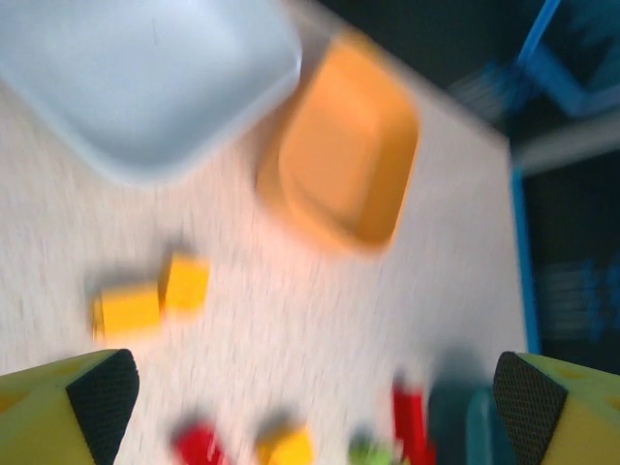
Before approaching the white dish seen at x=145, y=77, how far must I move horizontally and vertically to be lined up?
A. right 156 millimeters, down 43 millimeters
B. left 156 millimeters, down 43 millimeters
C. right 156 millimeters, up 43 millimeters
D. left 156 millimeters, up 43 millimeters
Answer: D. left 156 millimeters, up 43 millimeters
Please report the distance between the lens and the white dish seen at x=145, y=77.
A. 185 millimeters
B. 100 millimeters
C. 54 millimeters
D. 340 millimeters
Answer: D. 340 millimeters
